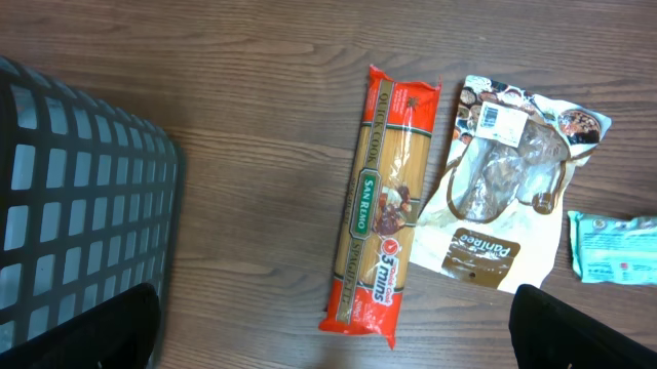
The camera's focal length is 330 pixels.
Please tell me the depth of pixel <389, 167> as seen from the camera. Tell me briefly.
Looking through the camera, pixel <389, 167> is about 36.9 cm away.
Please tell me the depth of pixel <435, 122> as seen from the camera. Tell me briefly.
Looking through the camera, pixel <435, 122> is about 39.9 cm away.
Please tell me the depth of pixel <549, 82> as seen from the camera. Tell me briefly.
Looking through the camera, pixel <549, 82> is about 38.6 cm away.
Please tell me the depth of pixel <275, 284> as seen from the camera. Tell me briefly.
Looking through the camera, pixel <275, 284> is about 42.2 cm away.
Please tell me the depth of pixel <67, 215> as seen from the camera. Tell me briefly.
Looking through the camera, pixel <67, 215> is about 22.9 cm away.
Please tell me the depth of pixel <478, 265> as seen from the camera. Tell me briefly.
Looking through the camera, pixel <478, 265> is about 37.8 cm away.
